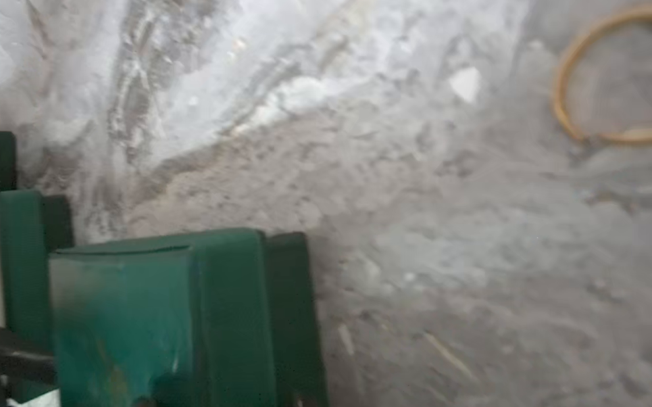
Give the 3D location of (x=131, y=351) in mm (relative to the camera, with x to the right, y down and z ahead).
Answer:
(-47, 33, 100)

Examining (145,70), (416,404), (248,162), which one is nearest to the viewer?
(416,404)

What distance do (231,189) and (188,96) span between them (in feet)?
0.117

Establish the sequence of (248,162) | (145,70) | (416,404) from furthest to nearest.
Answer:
(145,70), (248,162), (416,404)

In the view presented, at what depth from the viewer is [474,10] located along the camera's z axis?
0.297 ft

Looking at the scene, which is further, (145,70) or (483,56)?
(145,70)

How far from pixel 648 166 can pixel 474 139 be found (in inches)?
0.98

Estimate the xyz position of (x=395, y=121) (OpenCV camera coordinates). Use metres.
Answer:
(0.014, -0.017, 0.101)

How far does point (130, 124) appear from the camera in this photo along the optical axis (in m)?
0.163

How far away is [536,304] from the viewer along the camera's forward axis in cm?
9.0

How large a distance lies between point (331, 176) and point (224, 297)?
0.129 feet

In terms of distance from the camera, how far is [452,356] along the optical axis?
0.324ft

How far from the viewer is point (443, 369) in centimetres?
10.0

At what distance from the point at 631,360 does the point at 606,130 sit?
3.4cm

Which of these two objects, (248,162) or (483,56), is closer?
(483,56)

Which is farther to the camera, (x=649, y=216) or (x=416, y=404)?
(x=416, y=404)

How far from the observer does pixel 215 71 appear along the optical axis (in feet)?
0.435

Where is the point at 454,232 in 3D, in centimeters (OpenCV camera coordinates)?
(2.4, 0.5, 9.6)

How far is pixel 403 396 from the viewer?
0.346ft

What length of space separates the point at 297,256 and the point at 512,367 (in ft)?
0.155

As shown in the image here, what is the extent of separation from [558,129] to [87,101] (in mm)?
181

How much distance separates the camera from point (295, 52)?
0.375ft

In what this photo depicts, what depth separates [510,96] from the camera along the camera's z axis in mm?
88
